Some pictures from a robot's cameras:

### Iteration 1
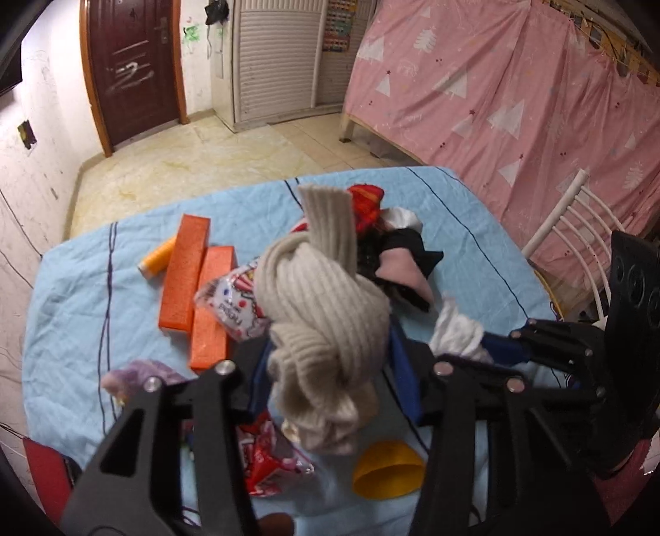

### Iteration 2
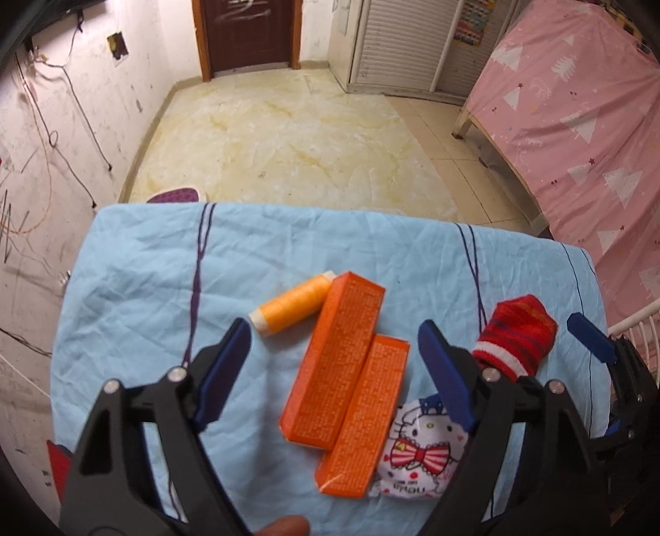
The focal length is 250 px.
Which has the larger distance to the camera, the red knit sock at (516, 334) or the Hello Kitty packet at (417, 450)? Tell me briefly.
Looks like the red knit sock.

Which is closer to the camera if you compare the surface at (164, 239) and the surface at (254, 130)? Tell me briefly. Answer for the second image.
The surface at (164, 239) is nearer.

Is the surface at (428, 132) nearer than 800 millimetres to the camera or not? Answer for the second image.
nope

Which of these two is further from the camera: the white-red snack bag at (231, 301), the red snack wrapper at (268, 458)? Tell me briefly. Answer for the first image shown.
The white-red snack bag is more distant.

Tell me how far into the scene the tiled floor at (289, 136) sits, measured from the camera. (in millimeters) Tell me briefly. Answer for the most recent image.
About 1365 millimetres.

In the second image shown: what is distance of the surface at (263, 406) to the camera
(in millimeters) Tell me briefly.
125 millimetres.

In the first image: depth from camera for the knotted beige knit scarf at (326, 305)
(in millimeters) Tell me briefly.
About 95 millimetres.

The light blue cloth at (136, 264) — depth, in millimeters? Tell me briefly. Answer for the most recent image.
That's 148 millimetres.

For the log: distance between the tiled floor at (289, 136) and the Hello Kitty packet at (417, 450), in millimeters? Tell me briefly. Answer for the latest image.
Close to 1546 millimetres.

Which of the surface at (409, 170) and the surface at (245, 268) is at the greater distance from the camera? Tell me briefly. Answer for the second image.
The surface at (409, 170) is deeper.

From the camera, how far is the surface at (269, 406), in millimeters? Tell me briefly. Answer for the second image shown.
126 millimetres from the camera.

